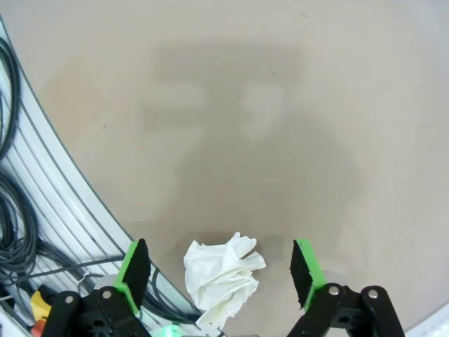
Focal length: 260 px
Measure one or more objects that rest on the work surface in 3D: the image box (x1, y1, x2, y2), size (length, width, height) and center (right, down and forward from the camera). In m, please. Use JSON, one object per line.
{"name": "crumpled white tissue", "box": [184, 232, 266, 329], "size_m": [0.041, 0.040, 0.043], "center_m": [0.000, 0.059, 0.137]}

